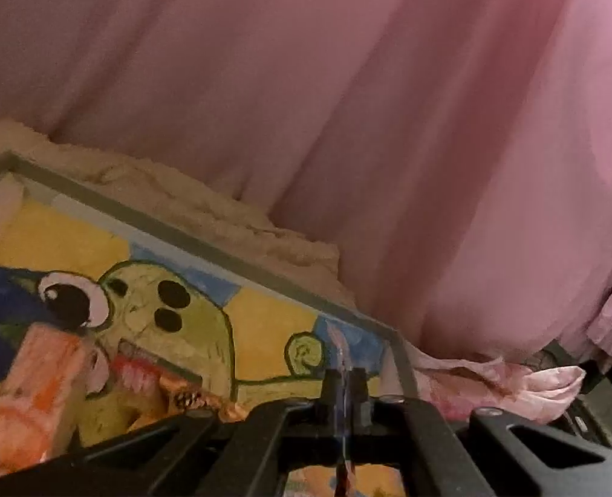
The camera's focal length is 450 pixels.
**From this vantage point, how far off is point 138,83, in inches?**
15.2 inches.

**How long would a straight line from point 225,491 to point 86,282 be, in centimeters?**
25.7 centimeters.

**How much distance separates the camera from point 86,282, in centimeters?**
28.0 centimeters.

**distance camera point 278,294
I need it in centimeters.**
36.2 centimeters.

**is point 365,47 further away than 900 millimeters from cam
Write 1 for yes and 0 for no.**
0

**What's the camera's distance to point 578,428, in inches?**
20.8 inches.

